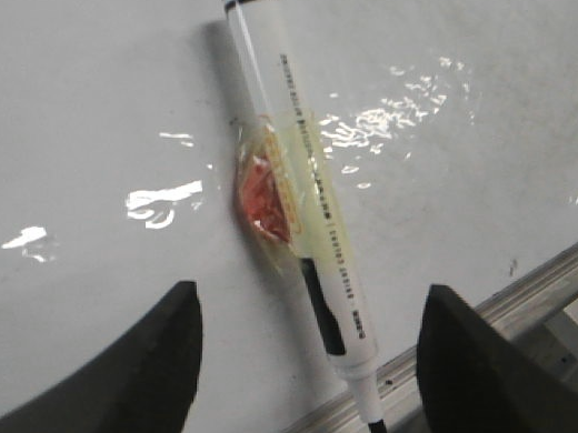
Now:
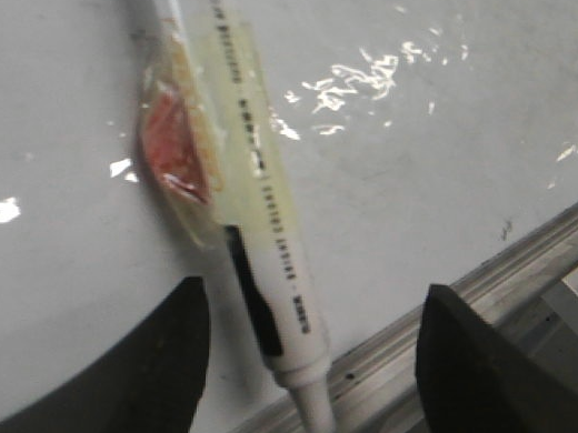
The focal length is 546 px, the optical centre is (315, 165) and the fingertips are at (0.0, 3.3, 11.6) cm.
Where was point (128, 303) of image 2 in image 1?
[228, 316]
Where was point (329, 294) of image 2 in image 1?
[374, 312]
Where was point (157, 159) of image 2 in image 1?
[250, 210]
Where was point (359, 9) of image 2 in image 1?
[387, 93]
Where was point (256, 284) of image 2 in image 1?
[326, 301]
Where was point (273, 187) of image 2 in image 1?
[337, 231]
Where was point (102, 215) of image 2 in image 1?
[210, 251]
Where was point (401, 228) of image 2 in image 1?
[426, 263]
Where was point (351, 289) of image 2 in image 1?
[389, 311]
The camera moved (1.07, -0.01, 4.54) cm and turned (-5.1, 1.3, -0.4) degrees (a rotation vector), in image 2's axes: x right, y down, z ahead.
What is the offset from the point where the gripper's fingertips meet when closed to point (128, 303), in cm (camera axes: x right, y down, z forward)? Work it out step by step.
Same point in image 1: (228, 316)
Lens distortion: small
With the camera's turn undone = (228, 316) rotated by (5.1, -1.3, 0.4) degrees = (216, 265)
Shift in x = 216 − 128 = 88 px
Pixels from centre = 216 − 315 = -99 px
Depth = (focal length × move right − pixels from centre × move ahead) / shift = (546 × 1.07 − (-99) × 4.54) / 88 = (584.22 − (-449.46)) / 88 = 1033.68 / 88 = 11.7 cm
Right of the camera = (x − centre x) × depth / focal length = (128 − 315) × 11.7 / 546 = -4.0 cm
Down from the camera = (y − centre y) × depth / focal length = (303 − 165) × 11.7 / 546 = 3.0 cm
Offset = (right, down, depth) − fingertips = (-4.0, 3.0, 11.7) − (0.0, 3.3, 11.6) = (-4.0, -0.3, 0.1) cm
If I closed now, would that point be between the fingertips? maybe
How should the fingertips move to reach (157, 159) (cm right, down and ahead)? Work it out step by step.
Same point in image 1: (250, 210)
Lens distortion: small
With the camera's turn undone = (250, 210) rotated by (5.1, -1.3, 0.4) degrees = (237, 161)
Shift in x = 237 − 157 = 80 px
Pixels from centre = 237 − 315 = -78 px
Depth = (focal length × move right − pixels from centre × move ahead) / shift = (546 × 1.07 − (-78) × 4.54) / 80 = (584.22 − (-354.12)) / 80 = 938.34 / 80 = 11.7 cm
Right of the camera = (x − centre x) × depth / focal length = (157 − 315) × 11.7 / 546 = -3.4 cm
Down from the camera = (y − centre y) × depth / focal length = (159 − 165) × 11.7 / 546 = -0.1 cm
Offset = (right, down, depth) − fingertips = (-3.4, -0.1, 11.7) − (0.0, 3.3, 11.6) = (-3.4, -3.4, 0.1) cm
If I closed now, would that point be between the fingertips? no
